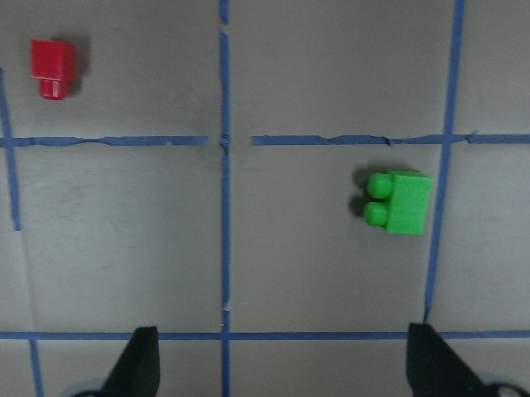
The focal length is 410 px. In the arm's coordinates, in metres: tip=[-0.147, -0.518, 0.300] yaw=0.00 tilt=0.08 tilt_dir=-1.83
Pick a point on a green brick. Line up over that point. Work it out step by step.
Green brick: at (403, 191)
Going straight down, the gripper lands at: (267, 194)
Error right in the image ≈ 0.140 m
Error up in the image ≈ 0.007 m
Image right, in the arm's axes = (cos(yaw), sin(yaw)) = (cos(0.00), sin(0.00)) = (1.000, 0.000)
Image up, in the arm's axes = (-sin(yaw), cos(yaw)) = (0.000, 1.000)
Move = error right * image right + error up * image up = 0.140 * (1.000, 0.000) + 0.007 * (0.000, 1.000) = (0.140, 0.007) m
Goal = tip + move = (-0.147, -0.518) + (0.140, 0.007) = (-0.007, -0.511) m
Distance to move = sqrt(0.140^2 + 0.007^2) = 0.140 m
Lined up before moving (within 0.02 m)? 0.140 >= 0.02, so no
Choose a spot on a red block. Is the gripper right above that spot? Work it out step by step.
Red block: at (52, 58)
Going straight down, the gripper lands at: (267, 194)
Error right in the image ≈ -0.210 m
Error up in the image ≈ 0.146 m
Image right, in the arm's axes = (cos(yaw), sin(yaw)) = (cos(0.00), sin(0.00)) = (1.000, 0.000)
Image up, in the arm's axes = (-sin(yaw), cos(yaw)) = (0.000, 1.000)
Move = error right * image right + error up * image up = -0.210 * (1.000, 0.000) + 0.146 * (0.000, 1.000) = (-0.210, 0.146) m
Goal = tip + move = (-0.147, -0.518) + (-0.210, 0.146) = (-0.357, -0.372) m
Distance to move = sqrt((-0.210)^2 + 0.146^2) = 0.256 m
Lined up (within 0.02 m)? 0.256 >= 0.02, so no
